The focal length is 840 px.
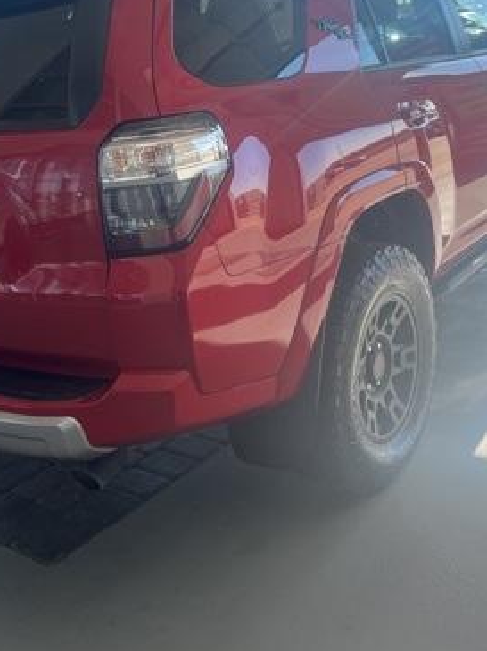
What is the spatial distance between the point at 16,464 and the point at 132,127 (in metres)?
1.76

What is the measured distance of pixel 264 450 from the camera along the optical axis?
2499mm

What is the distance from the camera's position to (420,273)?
281cm

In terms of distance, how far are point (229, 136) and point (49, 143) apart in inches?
16.0

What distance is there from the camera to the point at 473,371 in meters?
3.60

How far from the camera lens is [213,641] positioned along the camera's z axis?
2223mm

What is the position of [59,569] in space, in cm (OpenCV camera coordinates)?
(-54, 71, 255)

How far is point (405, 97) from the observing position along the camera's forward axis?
8.80ft

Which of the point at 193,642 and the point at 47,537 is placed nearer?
the point at 193,642

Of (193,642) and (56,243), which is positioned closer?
(56,243)

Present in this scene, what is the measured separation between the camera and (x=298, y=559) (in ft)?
8.20

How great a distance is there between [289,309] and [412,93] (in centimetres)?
105

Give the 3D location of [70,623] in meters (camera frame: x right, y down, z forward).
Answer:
(-0.46, 0.79, 2.34)

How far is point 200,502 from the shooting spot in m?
2.83

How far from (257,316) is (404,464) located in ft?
3.54

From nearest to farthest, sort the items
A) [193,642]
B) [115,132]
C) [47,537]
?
[115,132] → [193,642] → [47,537]

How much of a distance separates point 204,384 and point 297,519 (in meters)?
0.91

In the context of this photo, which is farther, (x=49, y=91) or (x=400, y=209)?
(x=400, y=209)

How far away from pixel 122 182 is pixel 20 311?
16.4 inches

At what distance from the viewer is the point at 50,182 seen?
1840mm

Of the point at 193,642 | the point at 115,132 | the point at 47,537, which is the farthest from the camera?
the point at 47,537

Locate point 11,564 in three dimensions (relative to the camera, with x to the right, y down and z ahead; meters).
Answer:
(-0.70, 0.71, 2.60)

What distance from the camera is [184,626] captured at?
7.50 feet
